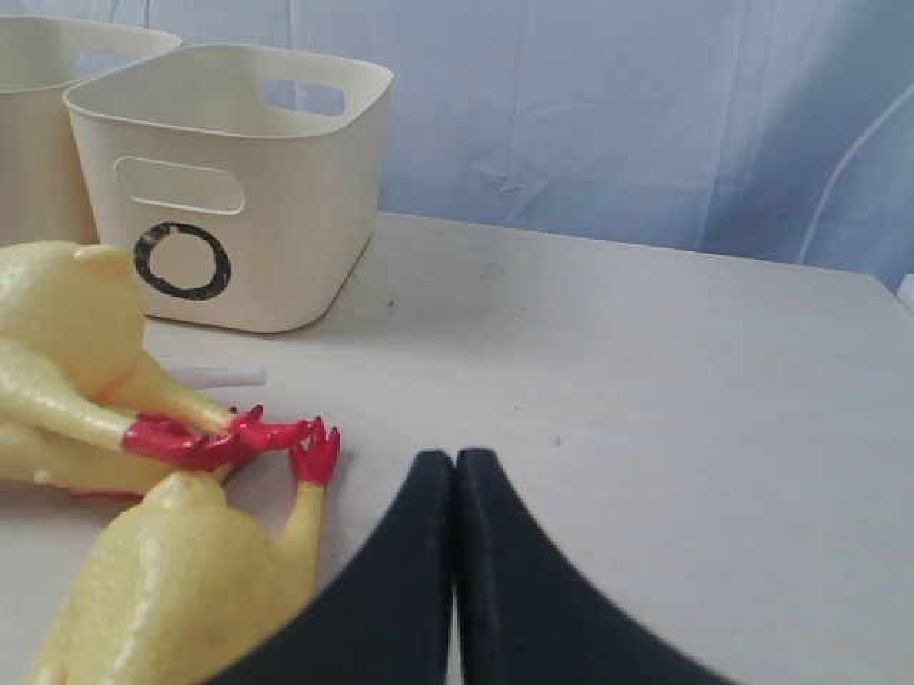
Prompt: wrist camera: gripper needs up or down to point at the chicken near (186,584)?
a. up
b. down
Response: b. down

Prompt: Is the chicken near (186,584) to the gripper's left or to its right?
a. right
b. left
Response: b. left

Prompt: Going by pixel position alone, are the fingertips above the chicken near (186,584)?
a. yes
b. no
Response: a. yes

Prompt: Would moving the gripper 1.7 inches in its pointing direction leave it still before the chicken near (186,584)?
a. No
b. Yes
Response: b. Yes

